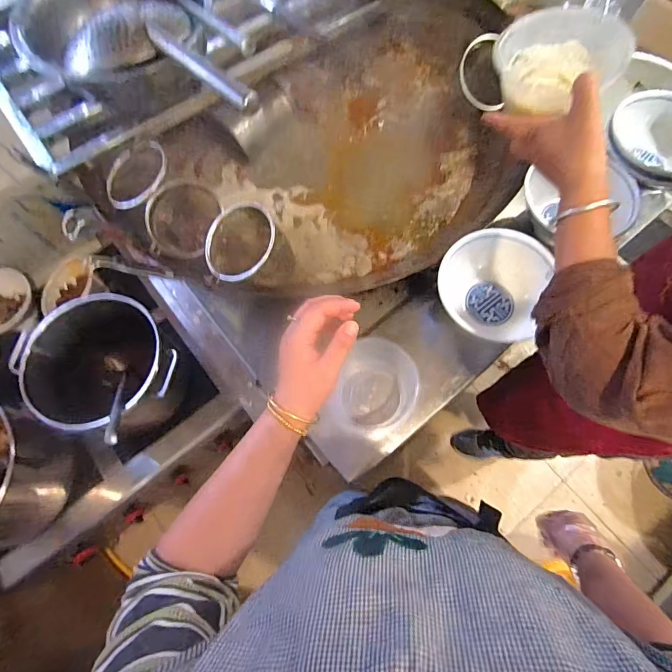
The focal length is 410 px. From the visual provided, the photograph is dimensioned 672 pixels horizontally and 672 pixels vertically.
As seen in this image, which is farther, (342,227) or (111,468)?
(111,468)

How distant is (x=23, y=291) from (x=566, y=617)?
140.8 centimetres

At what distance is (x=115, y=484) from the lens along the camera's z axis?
41.29 inches

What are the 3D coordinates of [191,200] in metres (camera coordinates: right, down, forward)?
(-0.259, -0.245, 0.770)

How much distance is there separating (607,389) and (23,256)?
1.35m

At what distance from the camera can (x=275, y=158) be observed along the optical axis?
0.90 m

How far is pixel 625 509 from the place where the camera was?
49.40 inches

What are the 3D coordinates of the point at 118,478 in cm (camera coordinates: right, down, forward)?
(-53.4, 35.6, 104.6)

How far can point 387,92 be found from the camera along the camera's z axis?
96.6cm

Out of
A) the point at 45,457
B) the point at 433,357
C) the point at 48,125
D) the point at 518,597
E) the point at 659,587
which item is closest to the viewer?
the point at 518,597

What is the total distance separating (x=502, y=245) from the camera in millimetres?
674

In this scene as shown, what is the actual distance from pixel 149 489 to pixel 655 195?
132.3 cm

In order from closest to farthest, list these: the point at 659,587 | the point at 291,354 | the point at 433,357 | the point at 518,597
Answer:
1. the point at 518,597
2. the point at 291,354
3. the point at 433,357
4. the point at 659,587

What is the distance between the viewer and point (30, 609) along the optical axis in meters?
0.98

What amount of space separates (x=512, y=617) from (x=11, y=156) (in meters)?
1.33

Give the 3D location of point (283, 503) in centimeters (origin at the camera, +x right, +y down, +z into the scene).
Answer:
(-16.4, 53.9, 131.4)

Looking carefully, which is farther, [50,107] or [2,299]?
[2,299]

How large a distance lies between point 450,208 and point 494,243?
20.7cm

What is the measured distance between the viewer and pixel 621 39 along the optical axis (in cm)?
42.6

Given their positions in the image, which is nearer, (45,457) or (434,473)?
(45,457)

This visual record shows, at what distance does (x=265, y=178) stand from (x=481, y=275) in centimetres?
50.5

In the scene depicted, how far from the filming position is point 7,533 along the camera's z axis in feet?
3.06

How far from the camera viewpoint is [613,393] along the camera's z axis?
1.226 feet
